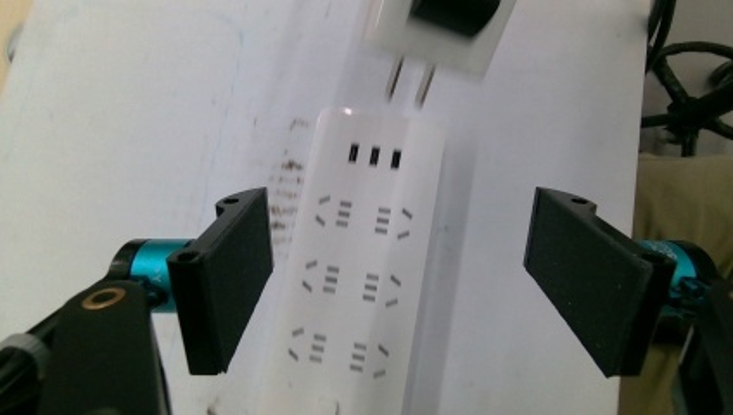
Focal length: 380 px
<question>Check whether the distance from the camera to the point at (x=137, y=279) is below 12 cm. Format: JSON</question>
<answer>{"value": true}</answer>
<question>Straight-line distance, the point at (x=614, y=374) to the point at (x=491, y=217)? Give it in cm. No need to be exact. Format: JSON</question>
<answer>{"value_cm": 19}</answer>
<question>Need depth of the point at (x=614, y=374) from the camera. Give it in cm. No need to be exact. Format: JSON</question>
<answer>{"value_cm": 8}</answer>
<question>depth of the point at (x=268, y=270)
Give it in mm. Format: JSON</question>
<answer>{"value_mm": 117}</answer>
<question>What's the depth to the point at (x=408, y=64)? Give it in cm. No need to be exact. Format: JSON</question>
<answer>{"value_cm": 28}</answer>
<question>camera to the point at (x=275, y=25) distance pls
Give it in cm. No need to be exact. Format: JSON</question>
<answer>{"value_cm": 30}</answer>
